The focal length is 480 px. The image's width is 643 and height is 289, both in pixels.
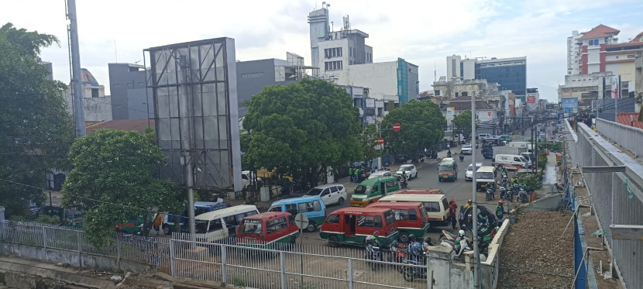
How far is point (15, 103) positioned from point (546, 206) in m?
22.3

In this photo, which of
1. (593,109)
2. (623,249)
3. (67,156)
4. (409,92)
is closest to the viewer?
(623,249)

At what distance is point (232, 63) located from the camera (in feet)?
49.6

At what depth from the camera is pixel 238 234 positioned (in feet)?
51.6

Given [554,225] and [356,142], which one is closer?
[554,225]

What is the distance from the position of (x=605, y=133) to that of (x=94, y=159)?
17.9 meters

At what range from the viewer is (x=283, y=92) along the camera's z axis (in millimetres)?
25969

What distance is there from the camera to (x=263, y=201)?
90.0 feet

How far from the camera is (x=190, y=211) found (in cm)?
1587

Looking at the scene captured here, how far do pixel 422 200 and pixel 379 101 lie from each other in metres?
37.6

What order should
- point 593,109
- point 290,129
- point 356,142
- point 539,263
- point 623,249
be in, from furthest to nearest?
point 593,109 > point 356,142 > point 290,129 > point 539,263 > point 623,249

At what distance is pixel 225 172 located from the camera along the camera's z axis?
1550 centimetres

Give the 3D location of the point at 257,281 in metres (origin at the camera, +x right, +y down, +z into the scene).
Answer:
(-1.65, 3.55, 12.38)

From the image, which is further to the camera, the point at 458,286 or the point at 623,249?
the point at 458,286

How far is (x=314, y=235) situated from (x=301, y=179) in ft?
33.3

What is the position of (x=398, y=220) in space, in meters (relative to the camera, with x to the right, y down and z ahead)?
(2.77, 2.72, 17.17)

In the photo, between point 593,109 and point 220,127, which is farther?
point 593,109

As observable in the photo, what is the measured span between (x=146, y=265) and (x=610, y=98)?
47.8 m

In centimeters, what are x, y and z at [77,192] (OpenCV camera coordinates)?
(-790, 156, 1551)

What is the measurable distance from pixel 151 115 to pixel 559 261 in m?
39.4

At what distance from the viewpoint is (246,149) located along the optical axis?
24812 mm

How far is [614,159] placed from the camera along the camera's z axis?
8.01m

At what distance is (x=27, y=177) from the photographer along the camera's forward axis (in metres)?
19.0
